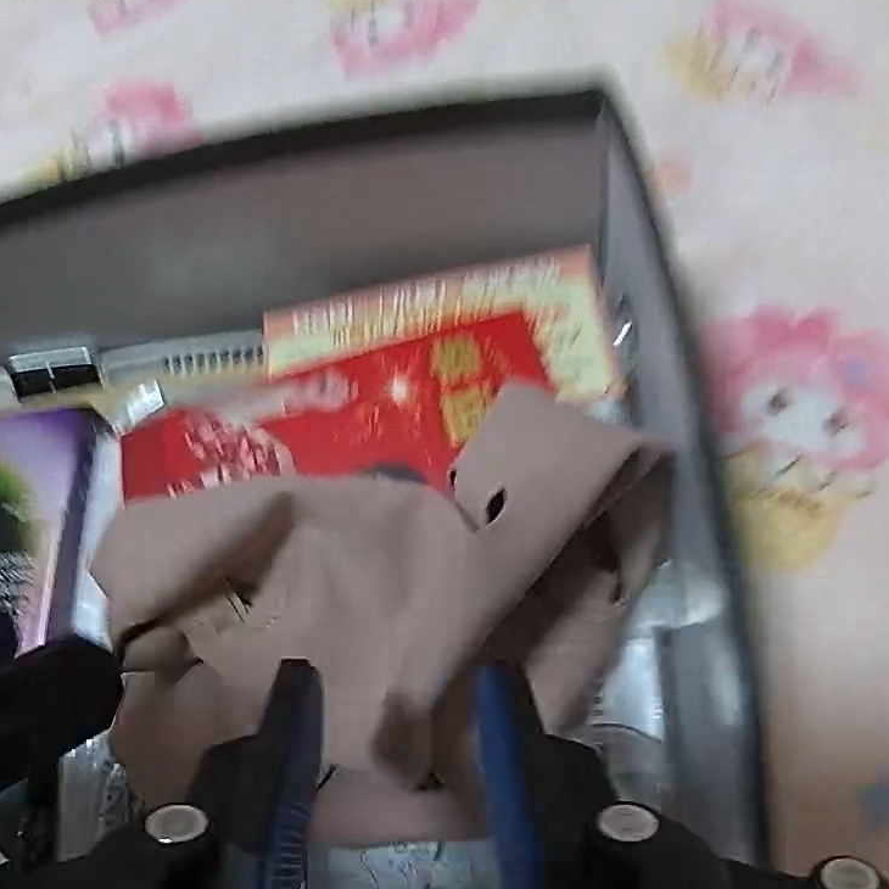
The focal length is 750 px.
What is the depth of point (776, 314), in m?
0.23
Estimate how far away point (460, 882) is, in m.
0.16
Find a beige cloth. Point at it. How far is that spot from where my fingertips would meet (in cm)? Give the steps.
Where the fingertips would meet: at (406, 695), depth ≈ 12.9 cm
Beige cloth: at (391, 585), depth ≈ 17.3 cm
Forward = object depth − fingertip depth = 17.3 − 12.9 = 4.4 cm
Right of the fingertips ≈ -0.3 cm
Down from the fingertips ≈ -1.4 cm
Distance = √(forward² + right² + down²) = √(4.4² + (-0.3)² + (-1.4)²) = 4.6 cm
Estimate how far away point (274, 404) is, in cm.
22.7
